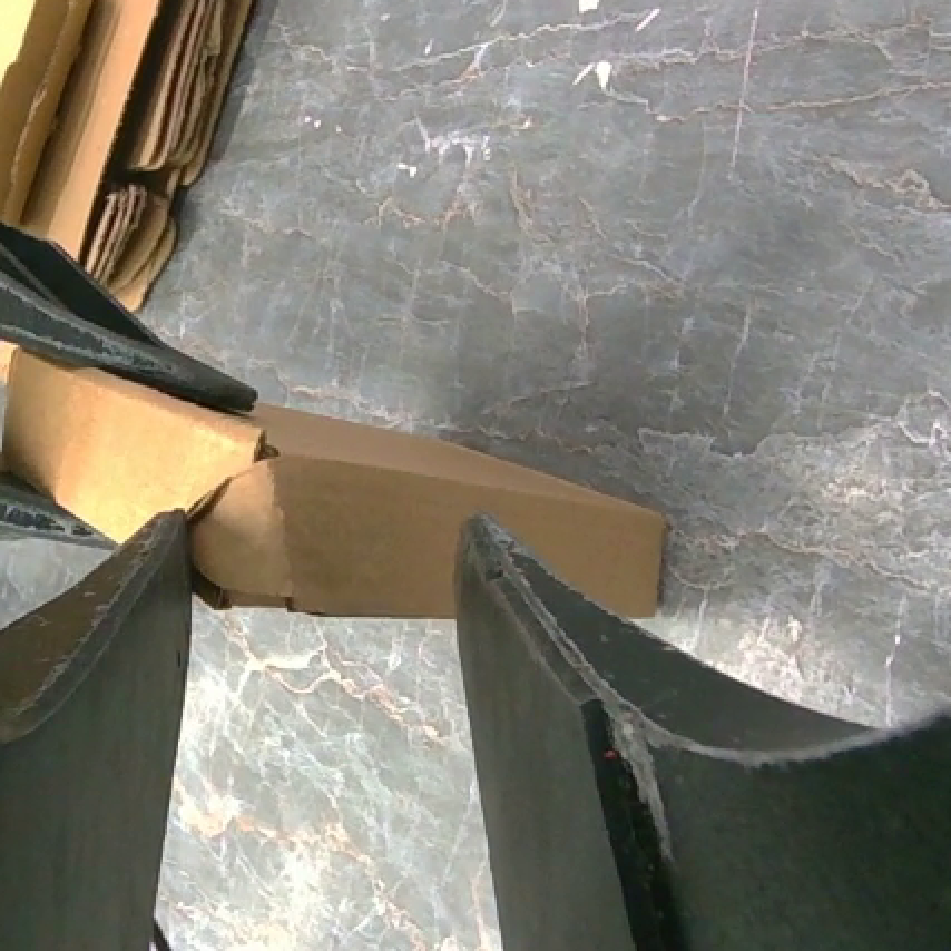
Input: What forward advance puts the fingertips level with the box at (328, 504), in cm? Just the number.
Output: 0.5
